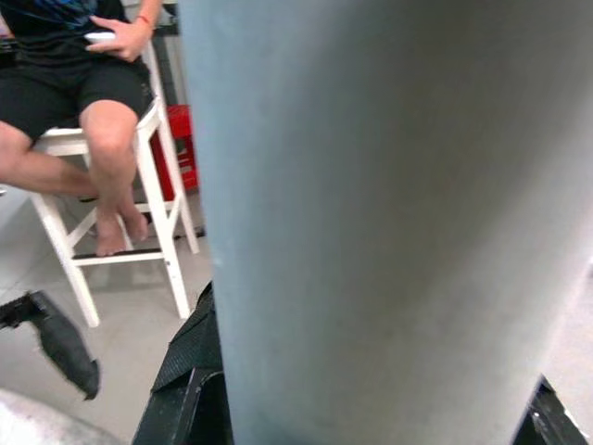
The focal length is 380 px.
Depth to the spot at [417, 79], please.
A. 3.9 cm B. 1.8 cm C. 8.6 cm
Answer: A.
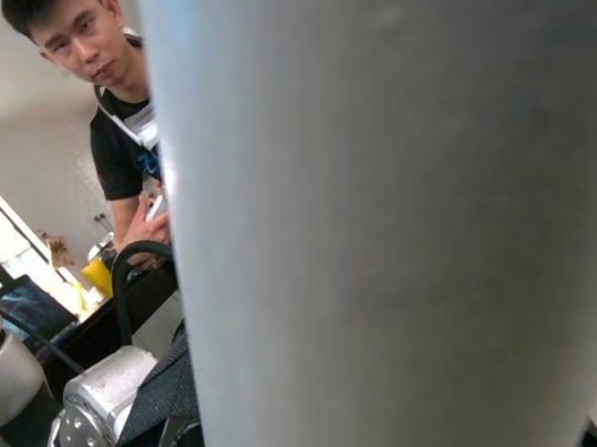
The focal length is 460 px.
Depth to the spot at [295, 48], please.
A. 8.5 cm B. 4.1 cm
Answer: B.
